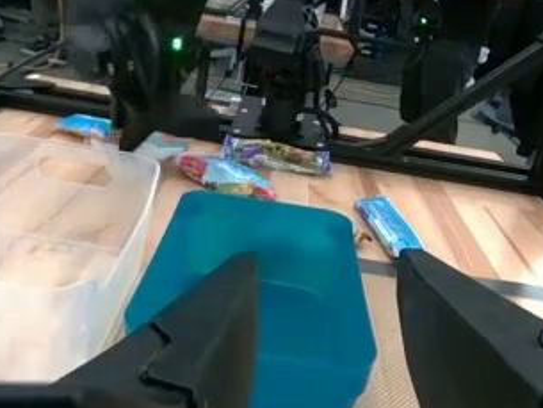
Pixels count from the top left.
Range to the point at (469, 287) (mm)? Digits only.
87
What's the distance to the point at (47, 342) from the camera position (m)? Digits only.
0.320
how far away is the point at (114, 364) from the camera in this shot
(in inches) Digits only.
2.6
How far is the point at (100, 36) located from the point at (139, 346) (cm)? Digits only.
42.3
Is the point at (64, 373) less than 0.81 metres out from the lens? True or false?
True.
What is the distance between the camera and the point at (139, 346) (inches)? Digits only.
2.7
